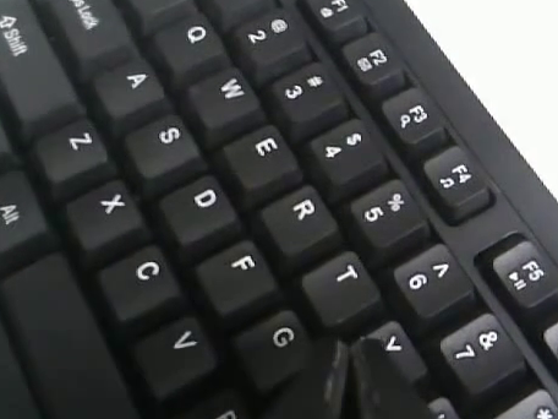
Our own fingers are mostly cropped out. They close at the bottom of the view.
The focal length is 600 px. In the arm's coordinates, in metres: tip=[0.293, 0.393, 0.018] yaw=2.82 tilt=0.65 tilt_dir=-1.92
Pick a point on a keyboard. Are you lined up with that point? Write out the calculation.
Keyboard: pixel (212, 173)
Going straight down, the gripper lands at: (346, 417)
Offset right in the picture ≈ -0.033 m
Offset up in the picture ≈ 0.057 m
Picture right, in the arm's axes = (cos(yaw), sin(yaw)) = (cos(2.82), sin(2.82)) = (-0.949, 0.316)
Picture up, in the arm's axes = (-sin(yaw), cos(yaw)) = (-0.316, -0.949)
Move = offset right × picture right + offset up × picture up = -0.033 × (-0.949, 0.316) + 0.057 × (-0.316, -0.949) = (0.013, -0.065) m
Target = tip + move = (0.293, 0.393) + (0.013, -0.065) = (0.306, 0.328) m
Distance to move = √(0.013² + (-0.065)²) = 0.066 m
Lined up (within 0.02 m)? 0.066 ≥ 0.02, so no
